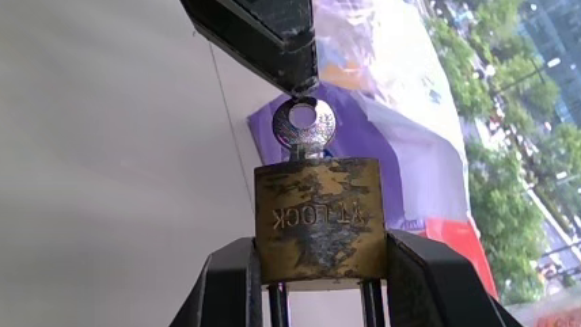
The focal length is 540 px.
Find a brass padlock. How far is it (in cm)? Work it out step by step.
Position in the image: (319, 209)
Edge pixels: (255, 242), (386, 242)
Size in pixels = 386 − 255 = 131 px
Actual size ≈ 2.4 cm
Distance from the camera = focal length × actual size / size in pixels = 540 × 2.4 / 131 = 9.9 cm
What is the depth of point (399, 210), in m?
0.317
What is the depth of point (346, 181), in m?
0.102
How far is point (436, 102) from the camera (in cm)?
35.3
